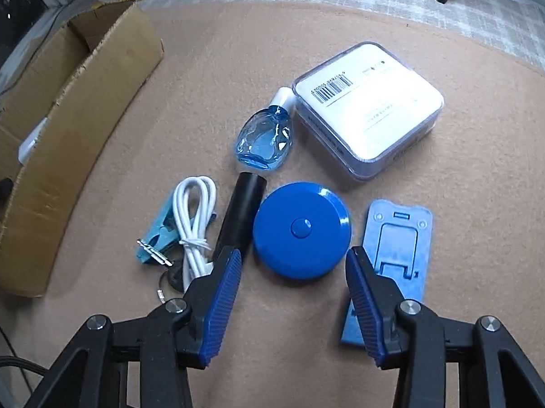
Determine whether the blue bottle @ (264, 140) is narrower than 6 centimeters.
yep
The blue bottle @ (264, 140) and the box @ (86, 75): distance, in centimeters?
Going straight from the blue bottle @ (264, 140) to the box @ (86, 75) covers 14 centimeters.
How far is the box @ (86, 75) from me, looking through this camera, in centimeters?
In camera coordinates, the box @ (86, 75) has a depth of 15 centimeters.
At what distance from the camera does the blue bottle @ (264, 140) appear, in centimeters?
From the viewpoint of this photo, the blue bottle @ (264, 140) is 16 centimeters away.
